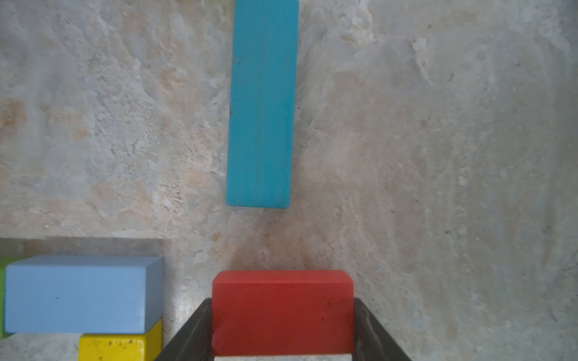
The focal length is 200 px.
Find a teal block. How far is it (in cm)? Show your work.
Pixel: (261, 109)
Opposite edges: (230, 101), (294, 104)
Apparent span = √((294 − 230)² + (104 − 101)²) = 64 px
Actual span ≈ 2.9 cm
Distance from the camera = focal length × actual span ÷ apparent span = 200 × 2.9 ÷ 64 = 9.1 cm
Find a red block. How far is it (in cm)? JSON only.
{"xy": [282, 312], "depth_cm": 8.4}
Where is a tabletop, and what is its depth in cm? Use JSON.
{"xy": [438, 157], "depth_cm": 11.0}
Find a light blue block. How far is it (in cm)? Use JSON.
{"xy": [79, 294], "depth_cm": 9.0}
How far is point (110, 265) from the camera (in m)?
0.091
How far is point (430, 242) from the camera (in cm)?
11.0
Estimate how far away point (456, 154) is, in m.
0.111
